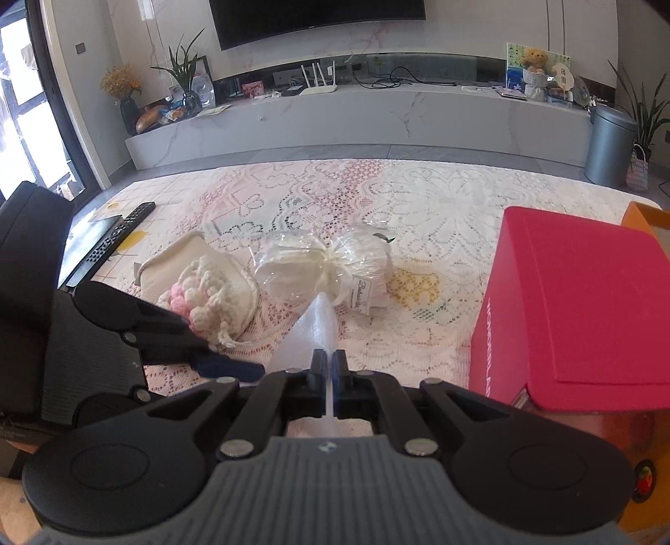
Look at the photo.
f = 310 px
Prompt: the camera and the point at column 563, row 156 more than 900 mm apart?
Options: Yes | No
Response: Yes

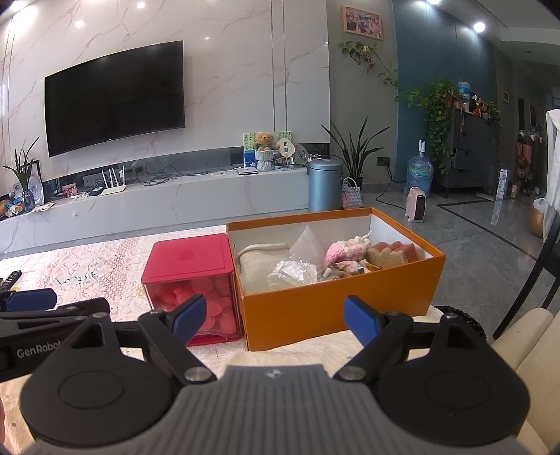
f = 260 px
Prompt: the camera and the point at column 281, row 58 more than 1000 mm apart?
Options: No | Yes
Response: Yes

